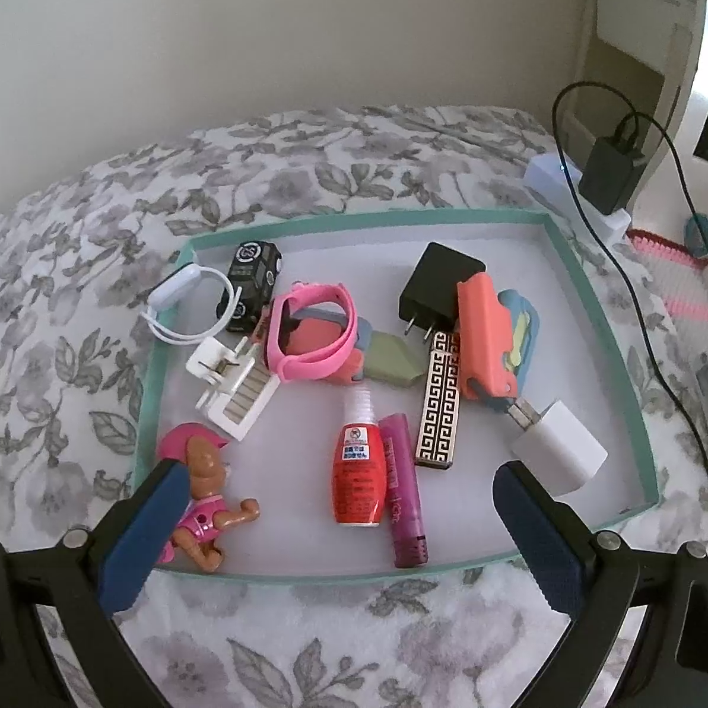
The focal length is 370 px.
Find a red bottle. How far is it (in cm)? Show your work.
Location: (358, 473)
Edge pixels: (334, 454), (384, 454)
Size in the image = 384 - 334 = 50 px
Physical size: about 2.5 cm
Distance = focal length * physical size / size in the image = 370 * 2.5 / 50 = 18.5 cm
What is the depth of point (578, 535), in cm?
6.4
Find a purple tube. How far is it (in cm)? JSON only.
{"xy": [406, 497], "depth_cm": 16.9}
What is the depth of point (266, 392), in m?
0.211
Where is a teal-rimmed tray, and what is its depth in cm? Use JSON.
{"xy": [593, 307], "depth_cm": 20.5}
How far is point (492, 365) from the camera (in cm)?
17.9
